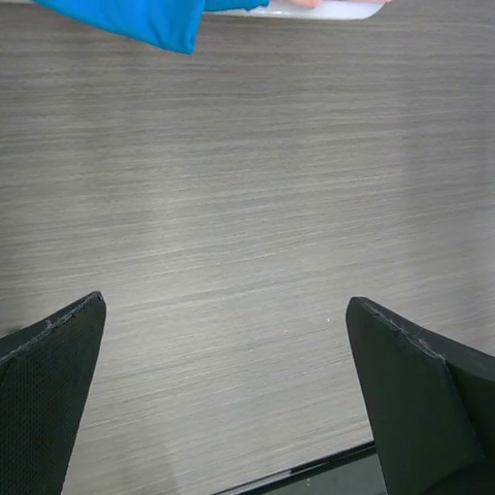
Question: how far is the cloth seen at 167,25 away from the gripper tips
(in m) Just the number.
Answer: 0.189

